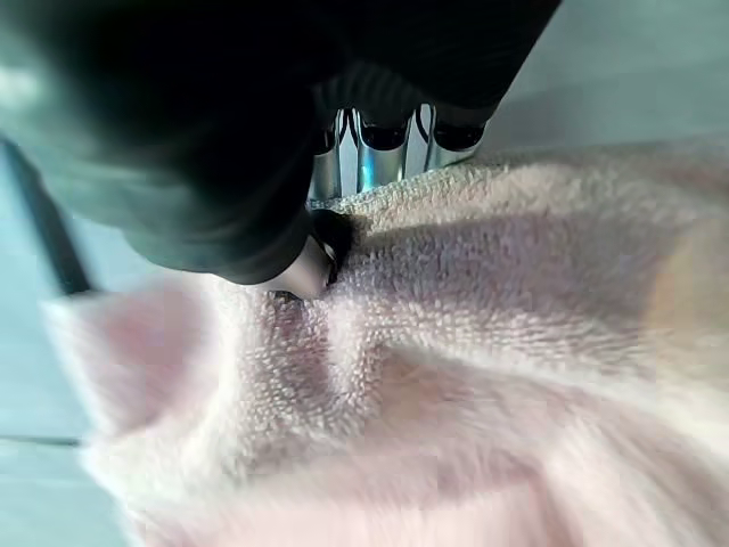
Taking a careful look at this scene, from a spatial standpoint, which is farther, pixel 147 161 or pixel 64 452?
pixel 64 452

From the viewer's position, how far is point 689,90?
0.579 feet

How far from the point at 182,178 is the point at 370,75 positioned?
0.050 meters

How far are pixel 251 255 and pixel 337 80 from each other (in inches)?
1.78

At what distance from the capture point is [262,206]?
0.265 ft

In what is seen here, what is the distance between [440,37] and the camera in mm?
80

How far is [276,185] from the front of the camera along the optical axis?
8.0 cm

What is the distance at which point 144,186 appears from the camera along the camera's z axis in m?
0.066

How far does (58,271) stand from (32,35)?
0.283 metres

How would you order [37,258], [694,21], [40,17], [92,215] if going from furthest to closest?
[37,258] → [694,21] → [92,215] → [40,17]

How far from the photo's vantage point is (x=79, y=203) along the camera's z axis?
2.77 inches

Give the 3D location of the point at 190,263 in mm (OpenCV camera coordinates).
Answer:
(-38, -6, 91)

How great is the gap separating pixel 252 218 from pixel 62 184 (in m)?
0.034

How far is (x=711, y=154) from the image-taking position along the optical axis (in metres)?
0.155

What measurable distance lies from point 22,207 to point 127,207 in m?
0.268

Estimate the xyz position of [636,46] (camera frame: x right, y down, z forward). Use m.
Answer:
(0.141, -0.116, 0.173)

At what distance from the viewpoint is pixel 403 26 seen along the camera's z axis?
75 mm

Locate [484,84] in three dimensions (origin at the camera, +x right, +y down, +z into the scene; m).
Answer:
(0.037, -0.053, 0.095)

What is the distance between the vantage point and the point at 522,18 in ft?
0.257

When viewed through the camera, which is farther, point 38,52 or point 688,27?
point 688,27

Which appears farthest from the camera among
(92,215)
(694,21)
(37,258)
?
(37,258)

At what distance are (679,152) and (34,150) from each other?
223mm
